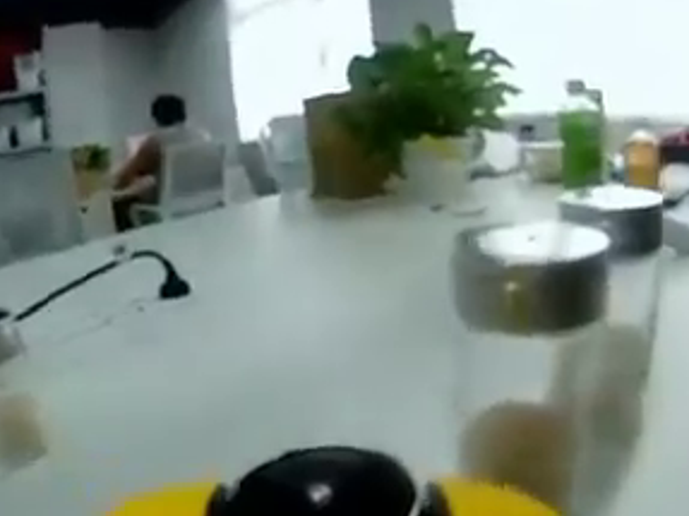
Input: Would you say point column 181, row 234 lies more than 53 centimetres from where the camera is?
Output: Yes.
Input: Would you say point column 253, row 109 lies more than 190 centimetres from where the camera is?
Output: Yes.
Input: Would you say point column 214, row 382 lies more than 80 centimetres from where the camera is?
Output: No.
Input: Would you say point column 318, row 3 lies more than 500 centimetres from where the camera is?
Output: No.
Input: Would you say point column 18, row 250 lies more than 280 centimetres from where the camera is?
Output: No.
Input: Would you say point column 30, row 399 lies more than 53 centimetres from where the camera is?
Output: No.
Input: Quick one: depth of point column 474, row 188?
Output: 114.6 centimetres.
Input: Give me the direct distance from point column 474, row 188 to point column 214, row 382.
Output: 93.3 centimetres.
